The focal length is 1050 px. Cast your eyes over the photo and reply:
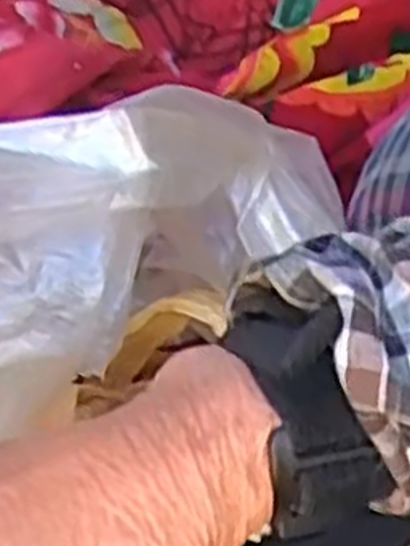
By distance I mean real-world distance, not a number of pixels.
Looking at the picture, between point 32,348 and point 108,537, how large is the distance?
95 mm

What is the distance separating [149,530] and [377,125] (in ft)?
1.18

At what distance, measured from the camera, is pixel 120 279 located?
346mm

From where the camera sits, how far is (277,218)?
388mm

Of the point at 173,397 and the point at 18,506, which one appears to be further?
the point at 173,397

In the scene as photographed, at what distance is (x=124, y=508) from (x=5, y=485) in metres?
0.03

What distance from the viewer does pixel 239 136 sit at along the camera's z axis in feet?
1.22

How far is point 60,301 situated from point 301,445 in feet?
0.34

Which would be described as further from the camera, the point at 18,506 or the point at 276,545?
the point at 276,545

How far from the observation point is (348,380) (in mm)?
253

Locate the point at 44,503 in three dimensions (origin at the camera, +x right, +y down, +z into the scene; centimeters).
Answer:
(-3.8, 5.4, 25.0)

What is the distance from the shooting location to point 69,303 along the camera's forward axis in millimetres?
330

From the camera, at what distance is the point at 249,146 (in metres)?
0.38

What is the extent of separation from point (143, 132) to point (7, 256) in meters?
0.06

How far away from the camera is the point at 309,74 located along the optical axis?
58.7 centimetres

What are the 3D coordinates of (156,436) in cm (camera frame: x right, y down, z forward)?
(-1.2, 4.1, 26.5)

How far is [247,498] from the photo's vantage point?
0.856ft

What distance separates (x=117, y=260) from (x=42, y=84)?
0.658ft

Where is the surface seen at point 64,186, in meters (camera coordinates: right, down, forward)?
(-0.041, -0.025, 0.312)

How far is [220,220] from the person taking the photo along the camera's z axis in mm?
418
